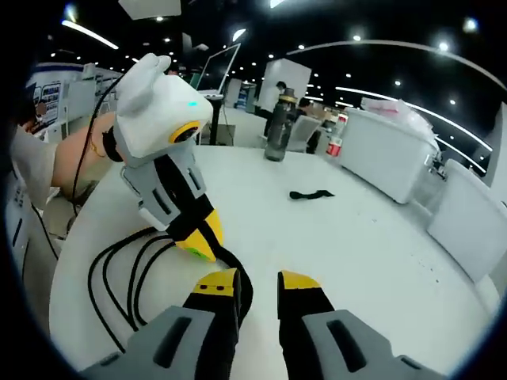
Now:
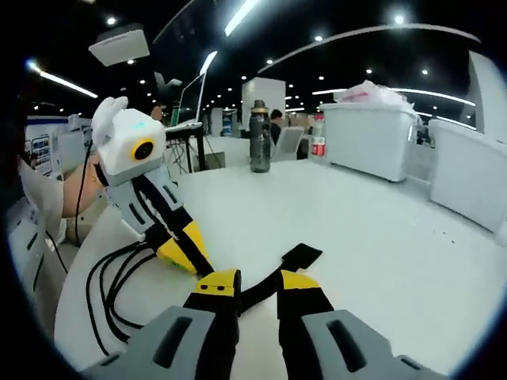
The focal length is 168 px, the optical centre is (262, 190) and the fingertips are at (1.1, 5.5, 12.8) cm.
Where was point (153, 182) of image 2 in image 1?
[177, 164]
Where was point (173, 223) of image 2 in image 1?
[194, 212]
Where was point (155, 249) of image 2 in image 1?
[176, 240]
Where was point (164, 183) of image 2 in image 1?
[188, 165]
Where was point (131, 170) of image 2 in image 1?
[160, 151]
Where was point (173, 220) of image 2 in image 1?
[195, 208]
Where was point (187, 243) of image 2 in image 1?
[208, 233]
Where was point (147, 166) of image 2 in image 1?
[175, 145]
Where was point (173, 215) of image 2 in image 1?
[195, 203]
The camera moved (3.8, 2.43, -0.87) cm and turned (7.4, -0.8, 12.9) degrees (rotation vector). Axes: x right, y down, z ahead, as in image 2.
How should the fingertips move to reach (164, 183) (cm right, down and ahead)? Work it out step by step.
Match in image 1: (188, 165)
Lens distortion: too large to triangulate
Estimated depth ≈ 17.7 cm
Right of the camera ≈ -11.8 cm
Down from the camera ≈ -0.8 cm
Offset = (right, down, depth) − fingertips = (-11.8, -0.8, 17.7) − (1.1, 5.5, 12.8) = (-12.9, -6.3, 4.9) cm
Between the fingers? no
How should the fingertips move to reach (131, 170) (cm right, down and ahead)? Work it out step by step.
Match in image 1: (160, 151)
Lens distortion: too large to triangulate
Estimated depth ≈ 13.5 cm
Right of the camera ≈ -13.6 cm
Down from the camera ≈ -2.0 cm
Offset = (right, down, depth) − fingertips = (-13.6, -2.0, 13.5) − (1.1, 5.5, 12.8) = (-14.7, -7.5, 0.7) cm
Between the fingers? no
